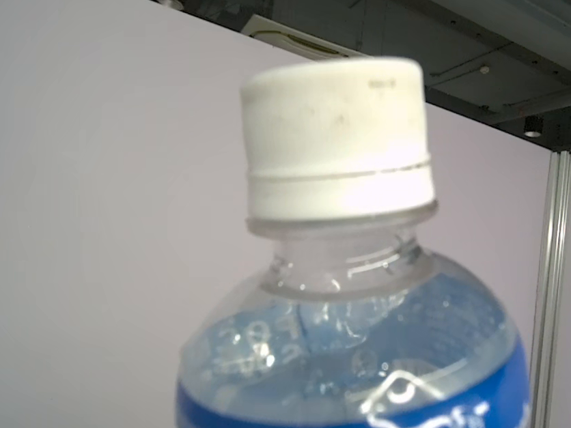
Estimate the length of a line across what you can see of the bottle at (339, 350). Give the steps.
Actual size ≈ 5.1 cm
Endpoints: (183, 350), (523, 350)
Size in pixels = 523 - 183 = 340 px
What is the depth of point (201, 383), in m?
0.064
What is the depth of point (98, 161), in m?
0.502
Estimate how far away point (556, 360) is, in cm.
86.4
